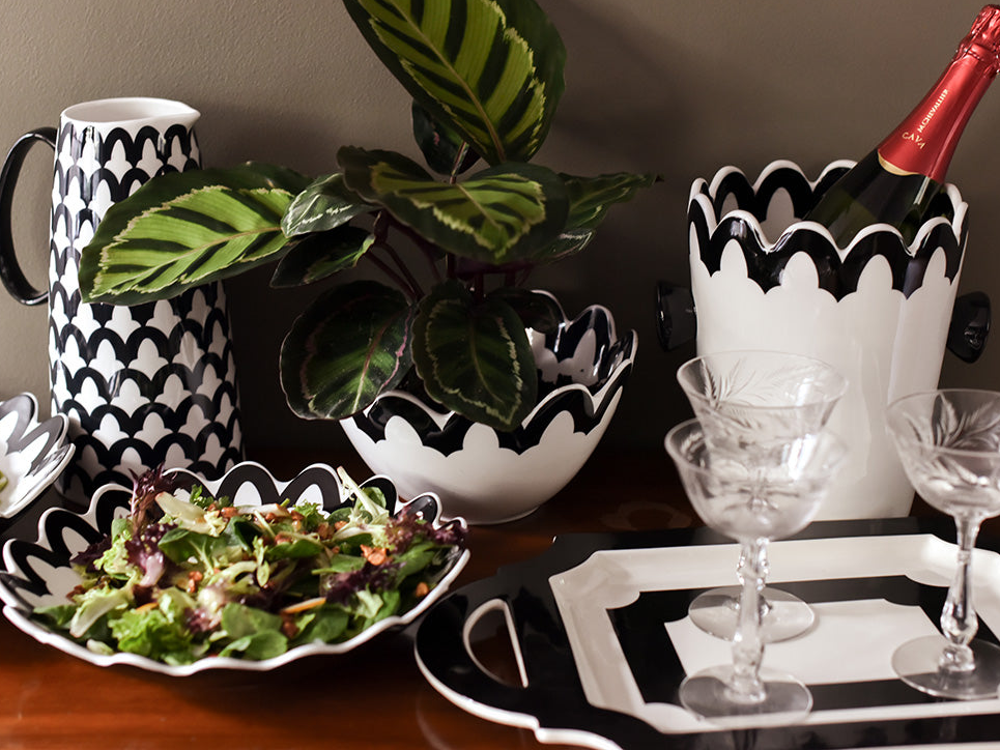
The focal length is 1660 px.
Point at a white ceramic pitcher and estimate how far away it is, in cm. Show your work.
Location: (123, 348)
Endpoints: (82, 105), (155, 463)
Apparent span = √((155 - 82)² + (463 - 105)²) = 365 px
Real span ≈ 24.6 cm
Depth = focal length · real span / apparent span = 1660 · 24.6 / 365 = 111.9 cm
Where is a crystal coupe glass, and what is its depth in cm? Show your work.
Location: (970, 490)
Endpoints: (953, 697), (977, 391)
Apparent span = √((977 - 953)² + (697 - 391)²) = 307 px
Real span ≈ 17.6 cm
Depth = focal length · real span / apparent span = 1660 · 17.6 / 307 = 95.2 cm
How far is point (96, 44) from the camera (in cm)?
117.1
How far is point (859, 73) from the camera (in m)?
1.17
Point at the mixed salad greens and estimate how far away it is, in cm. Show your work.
Location: (247, 574)
Endpoints: (34, 612), (463, 543)
Apparent span = √((463 - 34)² + (612 - 543)²) = 435 px
Real span ≈ 25.3 cm
Depth = focal length · real span / apparent span = 1660 · 25.3 / 435 = 96.5 cm
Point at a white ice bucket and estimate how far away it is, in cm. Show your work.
Location: (834, 307)
Endpoints: (719, 171), (911, 501)
Apparent span = √((911 - 719)² + (501 - 171)²) = 382 px
Real span ≈ 24.3 cm
Depth = focal length · real span / apparent span = 1660 · 24.3 / 382 = 105.6 cm
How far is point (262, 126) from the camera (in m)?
1.19
